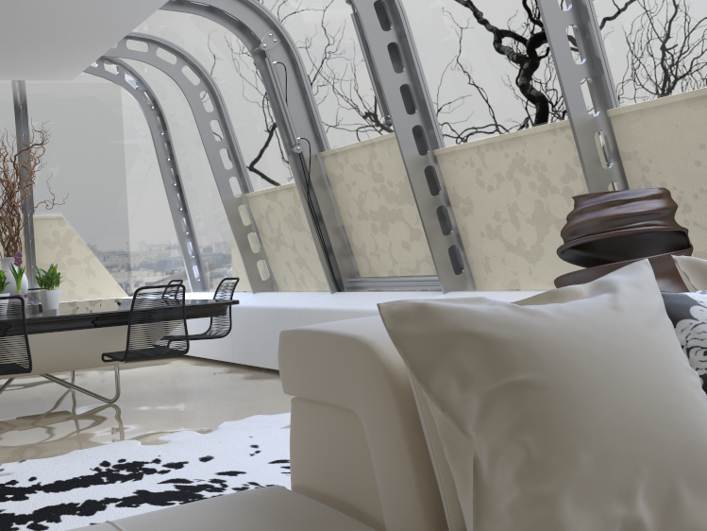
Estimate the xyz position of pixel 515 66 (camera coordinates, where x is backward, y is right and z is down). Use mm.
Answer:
(-5064, 992, -1214)

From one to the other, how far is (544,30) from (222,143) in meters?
4.31

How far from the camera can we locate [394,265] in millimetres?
6758

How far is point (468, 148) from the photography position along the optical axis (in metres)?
5.55

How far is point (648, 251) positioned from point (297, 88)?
12.7 ft

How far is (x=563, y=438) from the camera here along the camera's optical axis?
1346mm

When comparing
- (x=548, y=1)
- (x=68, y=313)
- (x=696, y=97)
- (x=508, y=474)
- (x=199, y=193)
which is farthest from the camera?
(x=199, y=193)

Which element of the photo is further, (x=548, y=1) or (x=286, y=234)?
(x=286, y=234)

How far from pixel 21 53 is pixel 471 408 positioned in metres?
6.64

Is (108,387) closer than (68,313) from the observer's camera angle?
No

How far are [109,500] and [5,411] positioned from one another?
3255 millimetres

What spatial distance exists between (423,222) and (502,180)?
689 millimetres

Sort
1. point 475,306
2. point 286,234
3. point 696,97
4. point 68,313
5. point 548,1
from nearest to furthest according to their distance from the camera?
point 475,306 < point 696,97 < point 548,1 < point 68,313 < point 286,234

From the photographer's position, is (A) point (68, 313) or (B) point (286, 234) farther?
(B) point (286, 234)

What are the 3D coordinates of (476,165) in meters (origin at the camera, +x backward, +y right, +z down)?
(-5.55, 0.82, -0.66)

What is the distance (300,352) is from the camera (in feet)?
6.48

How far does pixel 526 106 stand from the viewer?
5.10m

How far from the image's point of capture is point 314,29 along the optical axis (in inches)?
259

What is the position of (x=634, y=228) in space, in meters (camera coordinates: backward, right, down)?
(-3.46, 1.17, -0.16)

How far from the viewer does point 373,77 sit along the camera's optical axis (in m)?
5.76

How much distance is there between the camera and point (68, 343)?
591 centimetres

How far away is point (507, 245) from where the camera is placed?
5.59 meters

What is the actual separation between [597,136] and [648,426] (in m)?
3.55
